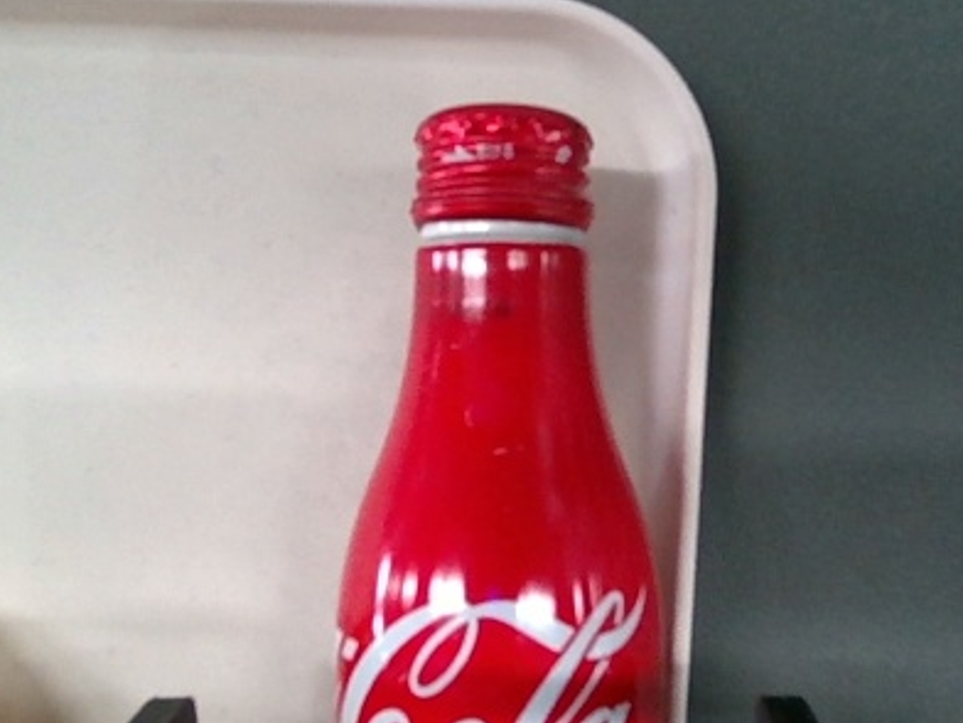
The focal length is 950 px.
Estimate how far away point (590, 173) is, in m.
0.180
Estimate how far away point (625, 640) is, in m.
0.140
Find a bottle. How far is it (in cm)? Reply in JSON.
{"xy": [504, 611], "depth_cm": 13.4}
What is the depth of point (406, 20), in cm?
17.9
